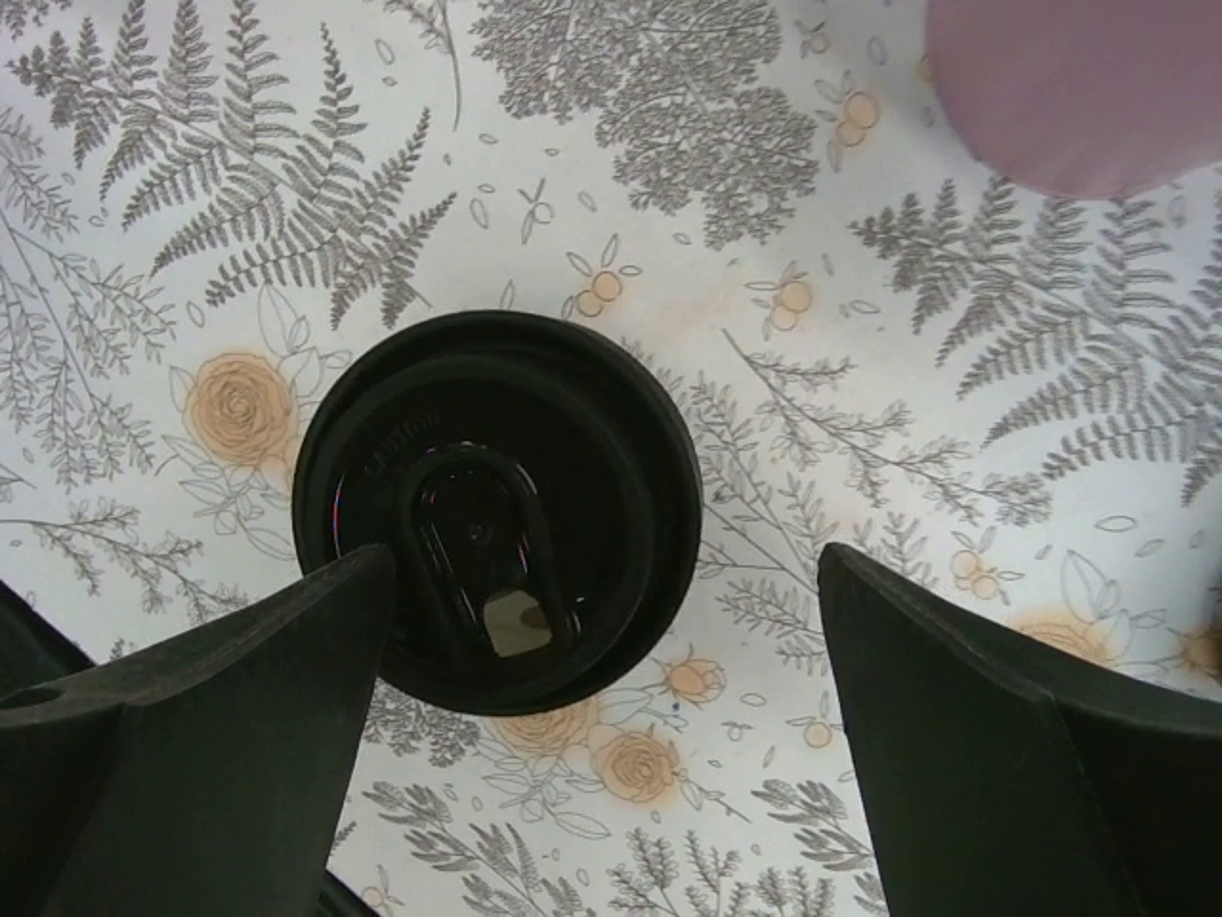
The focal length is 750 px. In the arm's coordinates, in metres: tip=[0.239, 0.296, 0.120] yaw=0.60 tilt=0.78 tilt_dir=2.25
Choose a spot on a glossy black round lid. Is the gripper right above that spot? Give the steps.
Glossy black round lid: at (503, 447)
Spot straight below the gripper: (604, 563)
Offset right in the image ≈ -0.019 m
Offset up in the image ≈ 0.023 m
Image right, in the arm's axes = (cos(yaw), sin(yaw)) = (cos(0.60), sin(0.60)) = (0.825, 0.565)
Image up, in the arm's axes = (-sin(yaw), cos(yaw)) = (-0.565, 0.825)
Move = offset right × image right + offset up × image up = -0.019 × (0.825, 0.565) + 0.023 × (-0.565, 0.825) = (-0.029, 0.008) m
New position = tip + move = (0.239, 0.296) + (-0.029, 0.008) = (0.210, 0.304) m
Distance to move = √((-0.029)² + 0.008²) = 0.030 m
Lined up (within 0.02 m)? 0.030 ≥ 0.02, so no
